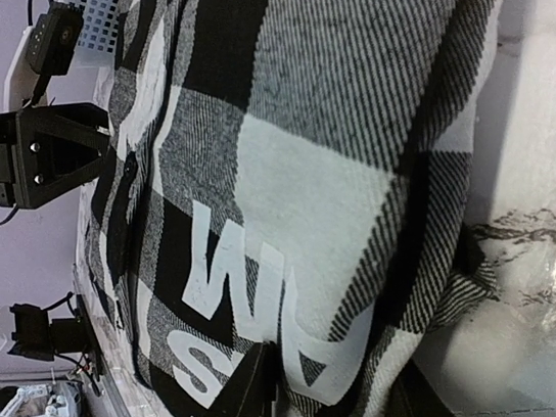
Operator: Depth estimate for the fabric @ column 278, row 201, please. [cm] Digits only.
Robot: 6.8
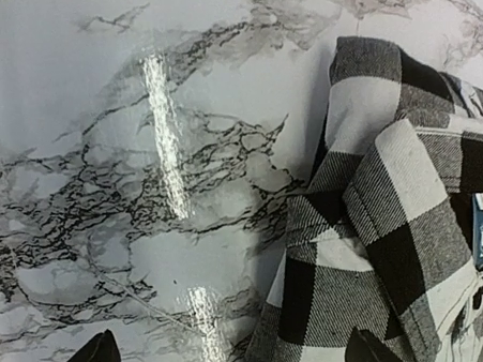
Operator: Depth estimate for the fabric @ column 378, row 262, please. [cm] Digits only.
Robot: 13.2
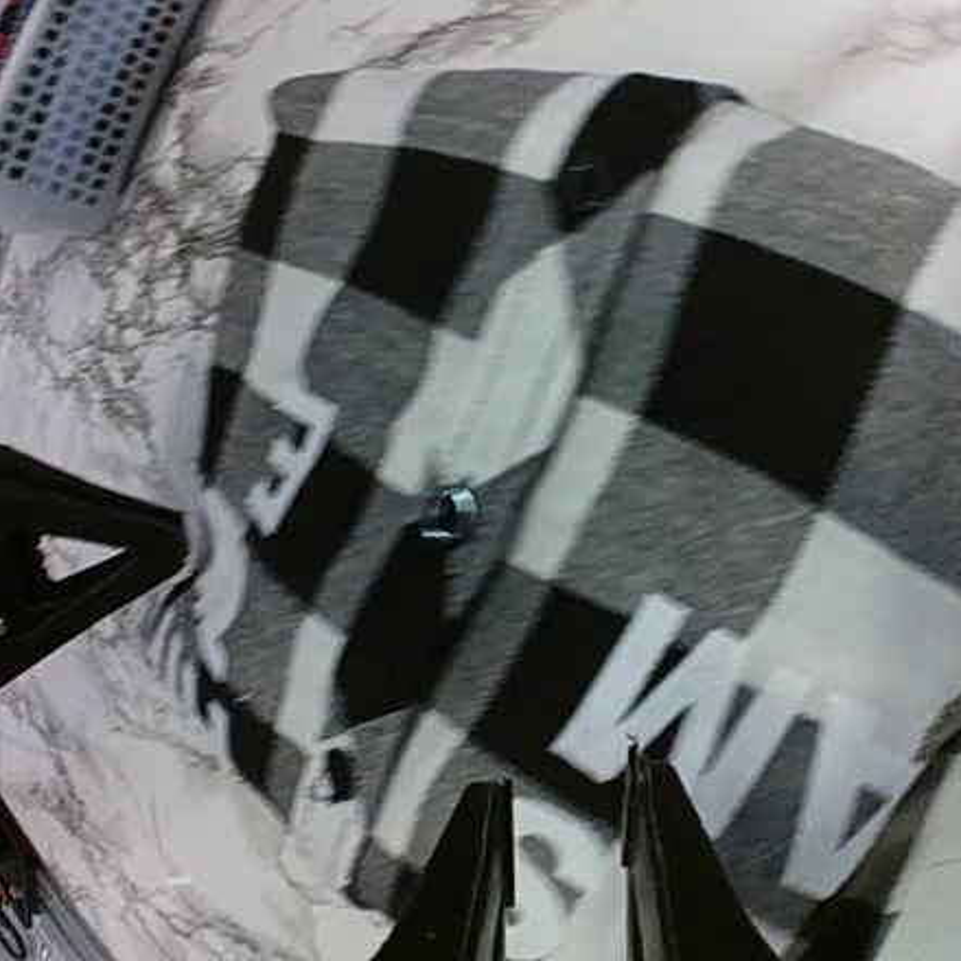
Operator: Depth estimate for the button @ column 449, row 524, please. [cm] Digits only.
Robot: 15.1
